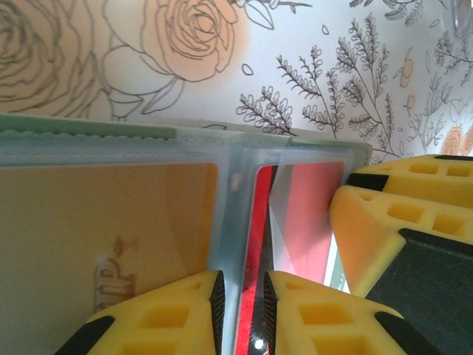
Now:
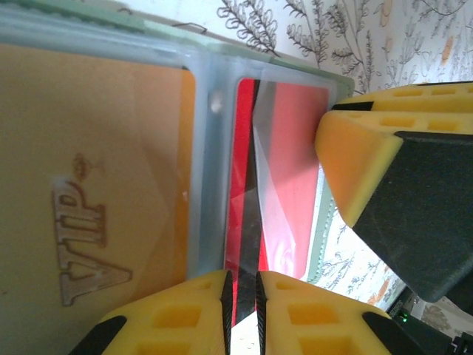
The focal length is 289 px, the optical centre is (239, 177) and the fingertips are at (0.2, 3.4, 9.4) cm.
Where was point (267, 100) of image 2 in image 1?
[284, 179]
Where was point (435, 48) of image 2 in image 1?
[467, 93]
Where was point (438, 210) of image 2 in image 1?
[440, 307]
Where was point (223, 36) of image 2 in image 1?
[242, 127]
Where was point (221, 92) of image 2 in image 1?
[240, 175]
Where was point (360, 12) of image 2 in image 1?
[377, 80]
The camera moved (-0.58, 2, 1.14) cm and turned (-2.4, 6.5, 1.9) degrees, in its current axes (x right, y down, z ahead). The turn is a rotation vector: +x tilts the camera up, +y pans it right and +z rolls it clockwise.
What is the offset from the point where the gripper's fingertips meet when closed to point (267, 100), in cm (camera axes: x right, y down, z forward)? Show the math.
In image 1: (284, 179)
Lens distortion: small
Without the rotation = (284, 179) rotated by (2.4, -6.5, -1.9) degrees = (251, 166)
Disparity in y = 166 - 100 = 66 px
Pixels from centre = 166 - 177 = -11 px
Depth = (focal length * move down - pixels from centre * move ahead) / disparity = (289 * 2 - (-11) * 1.14) / 66 = (578 - (-12.54)) / 66 = 590.54 / 66 = 8.9 cm
Right of the camera = (x - centre x) * depth / focal length = (267 - 239) * 8.9 / 289 = 0.9 cm
Down from the camera = (y - centre y) * depth / focal length = (100 - 177) * 8.9 / 289 = -2.4 cm
Offset = (right, down, depth) - fingertips = (0.9, -2.4, 8.9) - (0.2, 3.4, 9.4) = (0.7, -5.8, -0.5) cm
Between the fingers? no
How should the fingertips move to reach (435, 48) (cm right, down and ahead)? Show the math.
In image 1: (467, 93)
Lens distortion: small
Without the rotation = (467, 93) rotated by (2.4, -6.5, -1.9) degrees = (418, 80)
Disparity in y = 80 - 48 = 32 px
Pixels from centre = 80 - 177 = -97 px
Depth = (focal length * move down - pixels from centre * move ahead) / disparity = (289 * 2 - (-97) * 1.14) / 32 = (578 - (-110.58)) / 32 = 688.58 / 32 = 21.5 cm
Right of the camera ~ 14.8 cm
Down from the camera ~ -9.8 cm
Offset = (right, down, depth) - fingertips = (14.8, -9.8, 21.5) - (0.2, 3.4, 9.4) = (14.6, -13.2, 12.1) cm
Between the fingers? no
